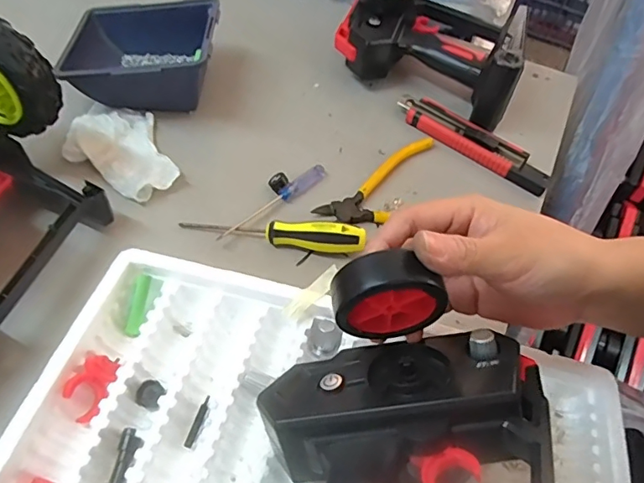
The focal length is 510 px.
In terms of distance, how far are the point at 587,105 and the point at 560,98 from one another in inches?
1.31

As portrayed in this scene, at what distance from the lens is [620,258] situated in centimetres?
27.4

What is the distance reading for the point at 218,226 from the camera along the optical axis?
0.421 metres

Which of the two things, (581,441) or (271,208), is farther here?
(271,208)

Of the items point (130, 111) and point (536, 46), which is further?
point (536, 46)

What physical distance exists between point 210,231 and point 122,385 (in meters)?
0.145

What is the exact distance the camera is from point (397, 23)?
527 millimetres

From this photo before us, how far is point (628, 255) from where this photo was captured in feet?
0.910

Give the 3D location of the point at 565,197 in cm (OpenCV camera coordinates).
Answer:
(27.4, -4.9, 57.0)

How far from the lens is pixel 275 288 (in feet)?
1.145

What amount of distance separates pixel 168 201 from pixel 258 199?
0.078 m

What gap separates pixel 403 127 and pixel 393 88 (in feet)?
0.208

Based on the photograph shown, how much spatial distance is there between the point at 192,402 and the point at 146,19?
407 millimetres

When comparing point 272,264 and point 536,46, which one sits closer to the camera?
point 272,264

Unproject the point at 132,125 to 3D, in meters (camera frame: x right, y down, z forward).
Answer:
(-0.180, -0.110, 0.482)

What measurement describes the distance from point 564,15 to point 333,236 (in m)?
1.852

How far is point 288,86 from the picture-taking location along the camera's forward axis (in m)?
0.550

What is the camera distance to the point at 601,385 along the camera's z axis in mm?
326

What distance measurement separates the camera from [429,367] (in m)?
0.261

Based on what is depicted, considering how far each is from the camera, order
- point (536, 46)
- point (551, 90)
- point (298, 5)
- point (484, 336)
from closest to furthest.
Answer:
1. point (484, 336)
2. point (551, 90)
3. point (298, 5)
4. point (536, 46)

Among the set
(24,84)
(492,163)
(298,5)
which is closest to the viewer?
(24,84)

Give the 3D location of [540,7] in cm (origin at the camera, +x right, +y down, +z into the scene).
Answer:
(80.5, -86.4, 187.0)

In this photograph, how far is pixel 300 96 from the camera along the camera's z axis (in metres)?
0.540
